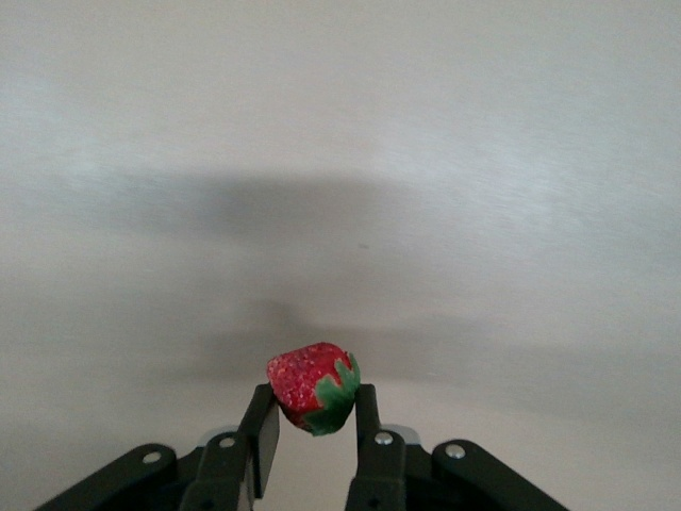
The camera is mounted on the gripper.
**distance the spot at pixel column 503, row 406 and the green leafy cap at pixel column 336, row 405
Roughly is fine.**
approximately 13 centimetres

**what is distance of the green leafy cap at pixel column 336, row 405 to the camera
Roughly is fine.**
approximately 14 centimetres

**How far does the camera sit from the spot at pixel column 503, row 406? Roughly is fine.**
approximately 23 centimetres

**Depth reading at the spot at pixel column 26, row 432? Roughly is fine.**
approximately 26 centimetres

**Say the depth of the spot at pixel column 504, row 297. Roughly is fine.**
approximately 22 centimetres

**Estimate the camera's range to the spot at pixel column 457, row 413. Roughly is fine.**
approximately 23 centimetres

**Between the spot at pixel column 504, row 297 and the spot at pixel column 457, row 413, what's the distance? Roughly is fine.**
approximately 7 centimetres

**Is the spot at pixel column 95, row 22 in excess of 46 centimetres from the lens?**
no

